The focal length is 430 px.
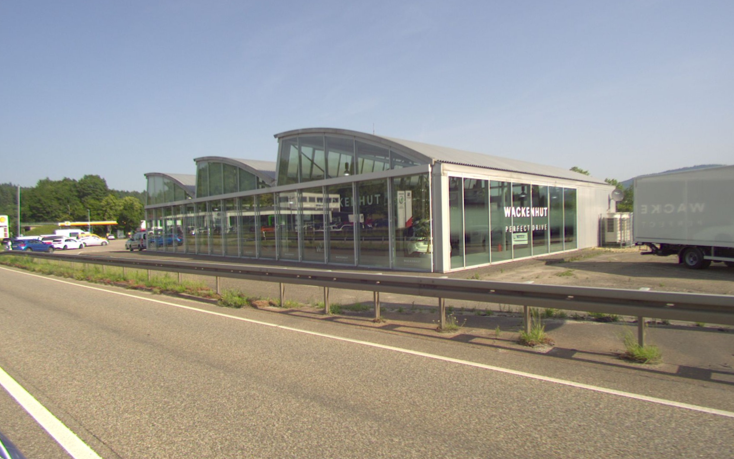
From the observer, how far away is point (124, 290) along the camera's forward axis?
41.2 ft

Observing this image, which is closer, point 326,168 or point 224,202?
point 326,168

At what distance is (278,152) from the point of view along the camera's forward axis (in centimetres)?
2253

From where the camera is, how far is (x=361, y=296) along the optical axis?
11123 mm

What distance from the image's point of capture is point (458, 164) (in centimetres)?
1656

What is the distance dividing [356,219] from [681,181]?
39.8 ft

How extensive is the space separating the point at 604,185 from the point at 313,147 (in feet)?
64.3

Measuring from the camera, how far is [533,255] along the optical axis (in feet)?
69.1

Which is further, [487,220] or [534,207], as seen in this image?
[534,207]

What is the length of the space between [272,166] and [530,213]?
1500 cm

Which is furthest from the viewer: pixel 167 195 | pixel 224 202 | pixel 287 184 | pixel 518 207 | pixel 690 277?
pixel 167 195

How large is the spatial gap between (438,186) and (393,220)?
8.28 feet

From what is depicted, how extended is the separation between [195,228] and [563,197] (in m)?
23.4

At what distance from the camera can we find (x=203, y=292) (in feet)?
36.0

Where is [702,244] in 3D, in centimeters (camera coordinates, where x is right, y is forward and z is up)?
(1151, 1553, -49)

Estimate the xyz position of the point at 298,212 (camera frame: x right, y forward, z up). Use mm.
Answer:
(-3410, 21406, 838)

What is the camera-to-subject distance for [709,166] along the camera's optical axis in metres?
15.2

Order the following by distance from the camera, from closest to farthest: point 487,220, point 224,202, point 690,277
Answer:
1. point 690,277
2. point 487,220
3. point 224,202

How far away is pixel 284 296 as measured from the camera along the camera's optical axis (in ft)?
36.5

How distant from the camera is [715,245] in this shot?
49.9 ft

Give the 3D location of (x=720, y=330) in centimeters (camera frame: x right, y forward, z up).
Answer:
(525, 672, -146)

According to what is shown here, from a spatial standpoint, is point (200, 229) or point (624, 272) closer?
point (624, 272)

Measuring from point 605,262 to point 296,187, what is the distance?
48.1ft
